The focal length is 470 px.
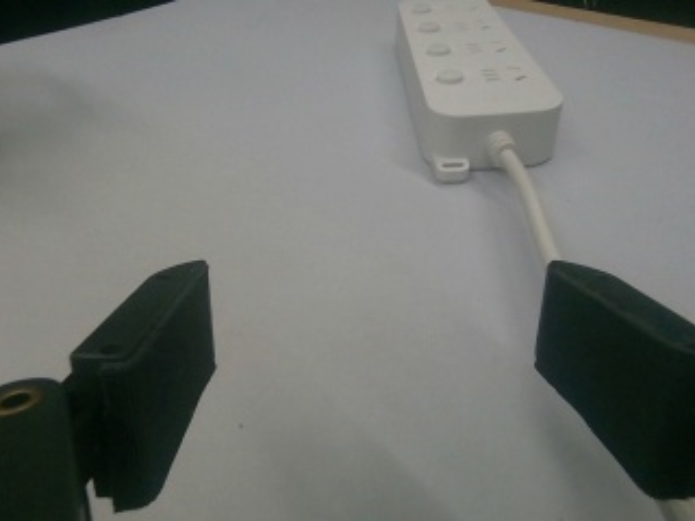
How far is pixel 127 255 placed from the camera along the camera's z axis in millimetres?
212

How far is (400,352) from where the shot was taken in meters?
0.166

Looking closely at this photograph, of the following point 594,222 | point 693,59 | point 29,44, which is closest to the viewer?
point 594,222

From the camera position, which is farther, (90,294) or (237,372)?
(90,294)

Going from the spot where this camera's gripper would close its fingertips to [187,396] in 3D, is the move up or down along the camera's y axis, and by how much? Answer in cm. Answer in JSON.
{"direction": "down", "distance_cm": 1.7}

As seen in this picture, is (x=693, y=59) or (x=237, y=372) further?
(x=693, y=59)

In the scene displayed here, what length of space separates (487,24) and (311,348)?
0.264m

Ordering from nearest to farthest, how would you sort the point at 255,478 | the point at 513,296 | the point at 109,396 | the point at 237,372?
the point at 109,396 → the point at 255,478 → the point at 237,372 → the point at 513,296

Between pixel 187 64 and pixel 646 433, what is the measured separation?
41.2 cm

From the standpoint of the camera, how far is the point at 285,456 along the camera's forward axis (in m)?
0.140

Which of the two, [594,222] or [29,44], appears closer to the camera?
[594,222]

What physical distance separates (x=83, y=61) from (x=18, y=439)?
454 millimetres

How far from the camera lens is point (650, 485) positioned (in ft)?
0.237

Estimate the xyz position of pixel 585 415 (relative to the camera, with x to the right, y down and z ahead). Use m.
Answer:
(0.042, 0.027, 0.085)

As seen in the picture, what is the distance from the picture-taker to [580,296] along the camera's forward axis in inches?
3.35

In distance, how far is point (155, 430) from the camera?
6.7 cm

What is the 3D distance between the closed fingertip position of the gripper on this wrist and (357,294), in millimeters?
76

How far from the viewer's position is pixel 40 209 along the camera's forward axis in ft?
0.790

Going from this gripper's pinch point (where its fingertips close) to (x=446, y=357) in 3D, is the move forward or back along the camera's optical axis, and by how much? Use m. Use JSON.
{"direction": "forward", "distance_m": 0.052}

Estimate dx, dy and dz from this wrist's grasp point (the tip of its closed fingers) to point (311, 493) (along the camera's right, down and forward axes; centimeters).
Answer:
(-1.3, 5.9, 1.9)

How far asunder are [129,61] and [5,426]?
0.426 meters

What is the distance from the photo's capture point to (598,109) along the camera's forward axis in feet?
0.960

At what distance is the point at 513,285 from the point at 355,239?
0.226ft

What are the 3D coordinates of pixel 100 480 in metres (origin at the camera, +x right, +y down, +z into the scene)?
(-0.035, 0.031, 0.064)

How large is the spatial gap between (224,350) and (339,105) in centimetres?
20.3

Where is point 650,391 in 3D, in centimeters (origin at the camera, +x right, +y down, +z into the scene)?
(4.5, 1.9, 7.2)

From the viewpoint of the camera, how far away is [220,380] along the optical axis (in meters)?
0.160
